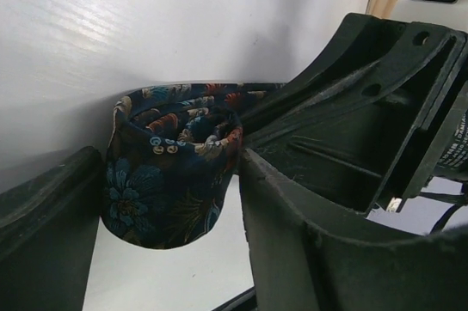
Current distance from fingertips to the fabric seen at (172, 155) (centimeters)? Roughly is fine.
3
